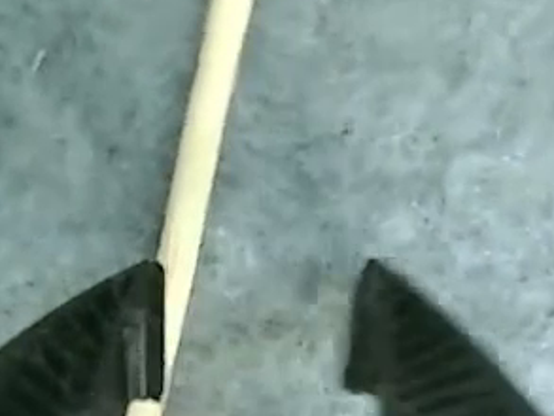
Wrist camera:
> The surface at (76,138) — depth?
12.1 cm
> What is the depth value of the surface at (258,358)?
13.5 cm
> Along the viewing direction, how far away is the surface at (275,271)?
13.0 cm
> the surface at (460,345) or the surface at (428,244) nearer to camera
The surface at (460,345)
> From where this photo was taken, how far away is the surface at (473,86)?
12.2 cm
